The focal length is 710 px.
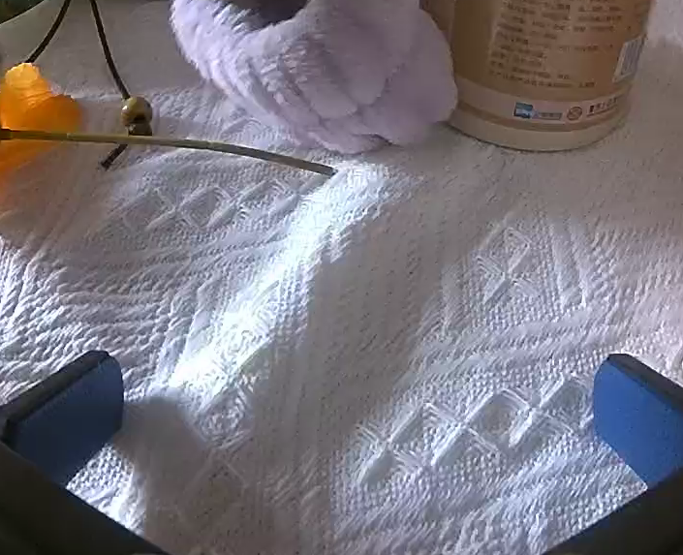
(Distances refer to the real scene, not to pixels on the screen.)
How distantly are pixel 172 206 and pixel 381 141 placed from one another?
0.058 metres

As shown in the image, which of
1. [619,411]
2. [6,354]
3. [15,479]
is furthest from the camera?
[6,354]

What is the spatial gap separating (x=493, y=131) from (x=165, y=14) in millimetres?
137

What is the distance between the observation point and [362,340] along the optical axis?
0.511 feet

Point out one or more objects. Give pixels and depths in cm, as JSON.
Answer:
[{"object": "fluffy lilac scrunchie", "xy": [317, 77], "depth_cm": 16.9}, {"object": "white cloth", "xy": [346, 273], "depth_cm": 16.6}, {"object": "stem", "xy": [18, 136], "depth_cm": 19.9}]

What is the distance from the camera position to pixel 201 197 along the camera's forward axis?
186 millimetres

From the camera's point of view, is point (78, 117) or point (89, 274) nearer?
point (89, 274)

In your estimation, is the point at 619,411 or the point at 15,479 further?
the point at 619,411

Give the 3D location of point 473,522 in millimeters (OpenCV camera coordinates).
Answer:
(24, 46, 130)

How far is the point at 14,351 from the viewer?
15.7cm

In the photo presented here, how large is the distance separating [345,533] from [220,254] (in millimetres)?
75

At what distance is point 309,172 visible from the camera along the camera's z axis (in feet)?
0.621

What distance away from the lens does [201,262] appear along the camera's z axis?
0.562 feet

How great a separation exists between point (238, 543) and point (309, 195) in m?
0.091

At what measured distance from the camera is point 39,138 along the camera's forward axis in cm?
20.1

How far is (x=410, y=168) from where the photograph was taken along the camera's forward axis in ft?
0.622

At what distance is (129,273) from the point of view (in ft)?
0.558

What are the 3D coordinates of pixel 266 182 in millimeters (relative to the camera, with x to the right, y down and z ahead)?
(-19, -25, 188)
